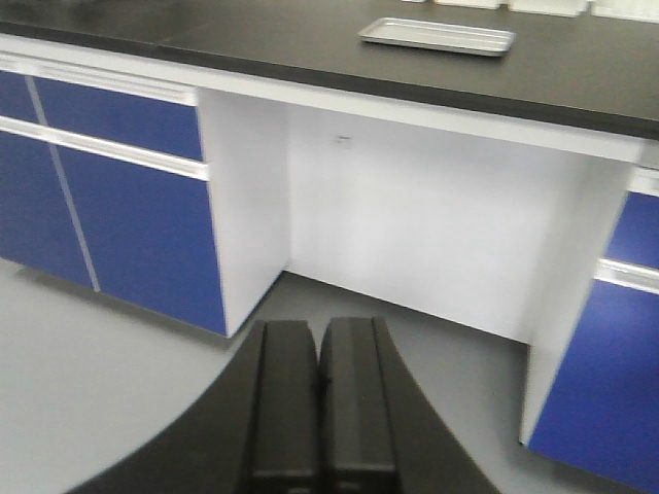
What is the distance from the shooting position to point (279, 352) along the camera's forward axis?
0.330 feet

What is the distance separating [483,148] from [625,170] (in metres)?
0.39

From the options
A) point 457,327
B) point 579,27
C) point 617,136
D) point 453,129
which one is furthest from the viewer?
point 457,327

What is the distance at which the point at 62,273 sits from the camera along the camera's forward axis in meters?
1.33

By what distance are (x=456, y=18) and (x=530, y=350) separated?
76.5 centimetres

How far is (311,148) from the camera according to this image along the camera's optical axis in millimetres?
1235

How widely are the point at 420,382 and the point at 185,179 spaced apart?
0.71m

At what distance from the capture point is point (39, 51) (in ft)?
3.07

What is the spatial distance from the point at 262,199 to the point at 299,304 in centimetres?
37.4

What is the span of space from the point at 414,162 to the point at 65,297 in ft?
3.33

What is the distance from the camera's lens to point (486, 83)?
2.247 ft

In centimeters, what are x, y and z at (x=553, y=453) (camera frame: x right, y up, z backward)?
(44.1, -43.3, -97.5)

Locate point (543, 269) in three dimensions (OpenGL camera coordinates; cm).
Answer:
(49.8, -9.6, -114.9)

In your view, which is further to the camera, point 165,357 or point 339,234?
point 339,234

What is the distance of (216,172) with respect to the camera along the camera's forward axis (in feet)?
3.19

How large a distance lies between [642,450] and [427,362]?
465mm

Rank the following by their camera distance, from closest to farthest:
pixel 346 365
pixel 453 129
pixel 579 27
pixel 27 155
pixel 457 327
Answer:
pixel 346 365, pixel 453 129, pixel 579 27, pixel 27 155, pixel 457 327

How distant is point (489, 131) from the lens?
68.4cm

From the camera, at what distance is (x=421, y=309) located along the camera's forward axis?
53.47 inches

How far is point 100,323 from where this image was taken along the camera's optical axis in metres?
1.33

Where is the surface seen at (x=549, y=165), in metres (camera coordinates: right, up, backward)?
(0.455, 0.123, -1.021)

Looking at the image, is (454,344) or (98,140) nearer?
(98,140)

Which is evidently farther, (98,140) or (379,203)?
(379,203)
